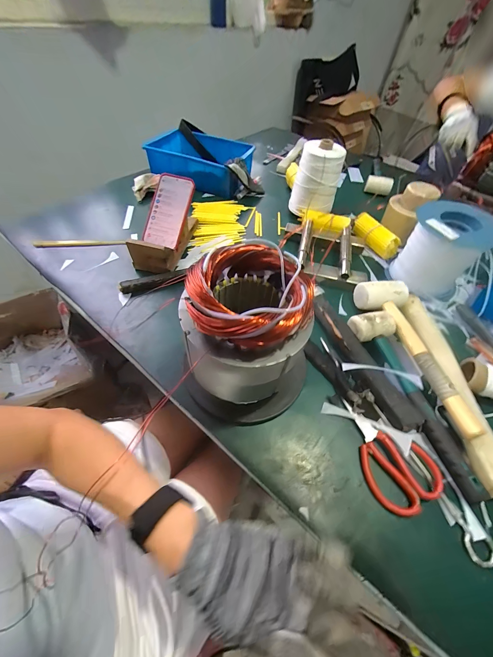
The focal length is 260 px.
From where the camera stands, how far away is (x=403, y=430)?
35.6 centimetres

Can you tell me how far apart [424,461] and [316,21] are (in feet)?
7.545

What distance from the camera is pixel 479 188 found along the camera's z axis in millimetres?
749

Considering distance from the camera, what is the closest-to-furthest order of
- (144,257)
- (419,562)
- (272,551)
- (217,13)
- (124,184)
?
(272,551)
(419,562)
(144,257)
(124,184)
(217,13)

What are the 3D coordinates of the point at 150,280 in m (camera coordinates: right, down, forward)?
(-0.188, -0.093, 0.499)

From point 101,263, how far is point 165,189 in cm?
21.0

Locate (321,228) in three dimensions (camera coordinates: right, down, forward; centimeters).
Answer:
(18.8, -25.1, 63.9)

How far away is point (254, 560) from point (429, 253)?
0.606 metres

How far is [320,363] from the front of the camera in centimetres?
41.9

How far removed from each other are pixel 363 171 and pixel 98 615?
132.9 centimetres

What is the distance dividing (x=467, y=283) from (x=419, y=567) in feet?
1.800

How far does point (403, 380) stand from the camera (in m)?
0.395

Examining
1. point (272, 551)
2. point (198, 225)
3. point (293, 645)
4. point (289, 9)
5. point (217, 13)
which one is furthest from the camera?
point (289, 9)

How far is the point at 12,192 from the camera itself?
47.29 inches

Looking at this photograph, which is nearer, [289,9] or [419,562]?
[419,562]

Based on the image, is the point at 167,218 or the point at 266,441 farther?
the point at 167,218

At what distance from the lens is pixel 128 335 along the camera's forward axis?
1.441ft

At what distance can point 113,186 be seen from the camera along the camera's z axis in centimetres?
73.9

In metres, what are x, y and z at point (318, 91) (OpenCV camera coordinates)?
(0.448, -1.477, 1.589)

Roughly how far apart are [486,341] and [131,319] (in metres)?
0.646

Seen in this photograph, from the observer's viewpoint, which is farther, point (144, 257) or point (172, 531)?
point (144, 257)

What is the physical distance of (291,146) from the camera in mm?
983

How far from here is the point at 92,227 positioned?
0.695m
